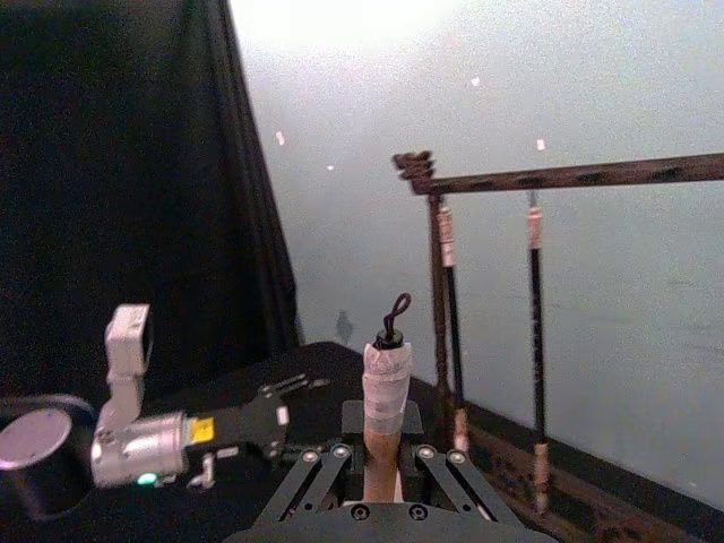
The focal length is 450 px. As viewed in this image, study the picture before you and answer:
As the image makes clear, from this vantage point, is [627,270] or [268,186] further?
[268,186]

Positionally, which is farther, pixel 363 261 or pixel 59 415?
pixel 363 261

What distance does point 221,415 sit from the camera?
438mm

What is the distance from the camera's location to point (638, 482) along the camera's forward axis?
1.532 ft

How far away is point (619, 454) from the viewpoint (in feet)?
1.623

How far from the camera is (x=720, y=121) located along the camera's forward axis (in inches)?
13.92

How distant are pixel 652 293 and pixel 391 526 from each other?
43.4 cm

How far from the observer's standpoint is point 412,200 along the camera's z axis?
671mm

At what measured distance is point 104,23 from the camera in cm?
84.9

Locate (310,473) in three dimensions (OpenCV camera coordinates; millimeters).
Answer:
(-14, 56, 123)

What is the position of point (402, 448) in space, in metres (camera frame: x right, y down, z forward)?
(0.013, 0.055, 0.139)

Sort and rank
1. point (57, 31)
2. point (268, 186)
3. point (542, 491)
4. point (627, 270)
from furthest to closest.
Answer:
1. point (268, 186)
2. point (57, 31)
3. point (627, 270)
4. point (542, 491)

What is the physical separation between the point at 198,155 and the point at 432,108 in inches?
23.00

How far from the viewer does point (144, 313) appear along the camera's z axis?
34.6cm

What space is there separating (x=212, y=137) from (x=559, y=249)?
0.784m

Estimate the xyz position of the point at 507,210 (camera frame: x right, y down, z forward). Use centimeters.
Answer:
(17.9, -7.4, 54.0)

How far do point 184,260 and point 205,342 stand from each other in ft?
0.619

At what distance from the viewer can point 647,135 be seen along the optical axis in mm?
397

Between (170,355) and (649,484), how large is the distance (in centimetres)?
86.7

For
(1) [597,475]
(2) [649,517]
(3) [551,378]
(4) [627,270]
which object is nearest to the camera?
(2) [649,517]

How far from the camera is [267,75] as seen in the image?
0.932 metres

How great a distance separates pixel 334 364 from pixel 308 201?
0.336m

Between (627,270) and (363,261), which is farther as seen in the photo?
(363,261)
